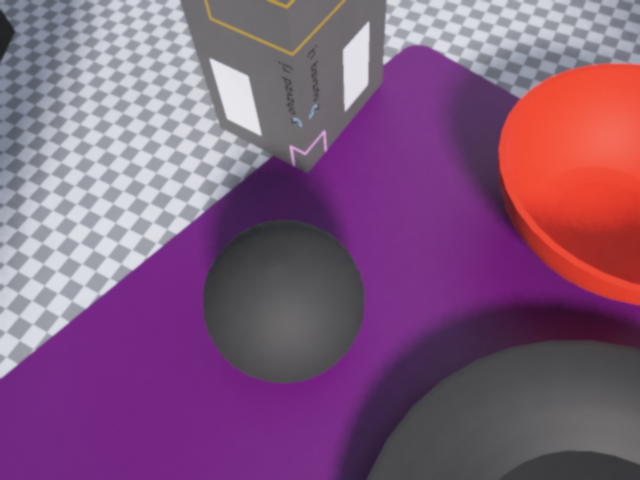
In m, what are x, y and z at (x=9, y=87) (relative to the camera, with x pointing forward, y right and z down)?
(0.350, -0.197, -0.097)

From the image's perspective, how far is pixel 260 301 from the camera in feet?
0.64

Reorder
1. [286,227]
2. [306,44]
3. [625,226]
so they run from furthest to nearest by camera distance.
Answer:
1. [625,226]
2. [306,44]
3. [286,227]

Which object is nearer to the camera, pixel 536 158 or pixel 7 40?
pixel 7 40

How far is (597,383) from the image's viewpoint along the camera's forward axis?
0.732ft

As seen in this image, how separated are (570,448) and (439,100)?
19.7cm

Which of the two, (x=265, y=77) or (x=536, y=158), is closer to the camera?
(x=265, y=77)

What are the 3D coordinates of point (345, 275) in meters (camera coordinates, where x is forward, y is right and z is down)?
(0.209, 0.010, 0.014)

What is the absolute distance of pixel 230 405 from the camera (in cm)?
24.2

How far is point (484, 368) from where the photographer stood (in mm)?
224

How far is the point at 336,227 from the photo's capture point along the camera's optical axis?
0.28 metres

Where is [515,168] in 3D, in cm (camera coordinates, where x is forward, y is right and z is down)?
(26.8, 9.5, -3.5)

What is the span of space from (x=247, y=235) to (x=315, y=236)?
0.087 feet

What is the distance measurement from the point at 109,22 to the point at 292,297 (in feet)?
0.92

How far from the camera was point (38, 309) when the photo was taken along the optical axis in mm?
271

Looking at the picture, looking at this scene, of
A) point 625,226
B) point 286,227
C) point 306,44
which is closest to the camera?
point 286,227

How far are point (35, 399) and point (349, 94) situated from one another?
21.5 centimetres

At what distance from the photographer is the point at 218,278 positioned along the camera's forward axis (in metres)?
0.21

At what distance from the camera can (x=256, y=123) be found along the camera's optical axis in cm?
29.2

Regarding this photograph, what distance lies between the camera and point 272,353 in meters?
0.20

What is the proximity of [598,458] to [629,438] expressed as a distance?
0.01 m

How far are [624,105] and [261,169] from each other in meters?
0.19

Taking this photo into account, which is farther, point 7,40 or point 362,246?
point 362,246
